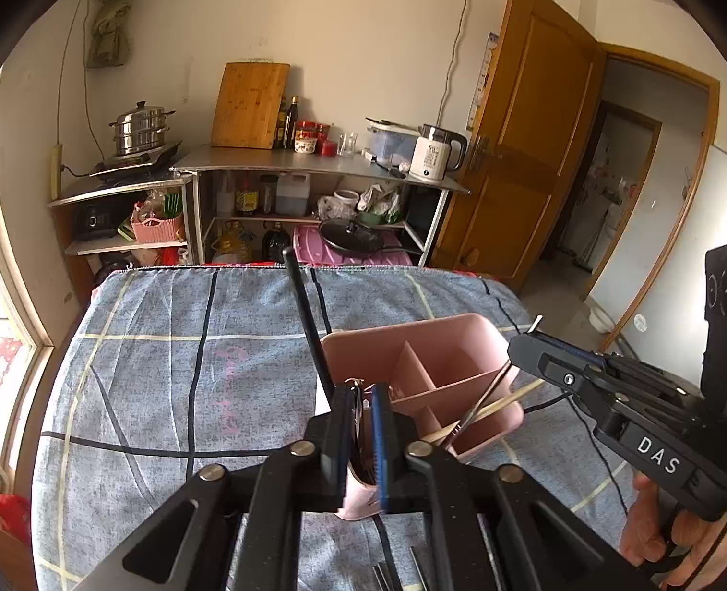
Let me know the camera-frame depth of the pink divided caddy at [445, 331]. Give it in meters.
The pink divided caddy at [445, 331] sits about 0.230 meters away.
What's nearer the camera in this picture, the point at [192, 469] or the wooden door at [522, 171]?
The point at [192, 469] is the nearer one.
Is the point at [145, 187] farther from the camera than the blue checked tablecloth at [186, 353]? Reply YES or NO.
YES
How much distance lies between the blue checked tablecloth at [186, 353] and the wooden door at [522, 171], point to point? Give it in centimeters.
The distance is about 158.9 centimeters.
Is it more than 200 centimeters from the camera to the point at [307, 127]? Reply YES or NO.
NO
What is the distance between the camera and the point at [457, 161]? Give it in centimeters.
109.7 centimeters from the camera.
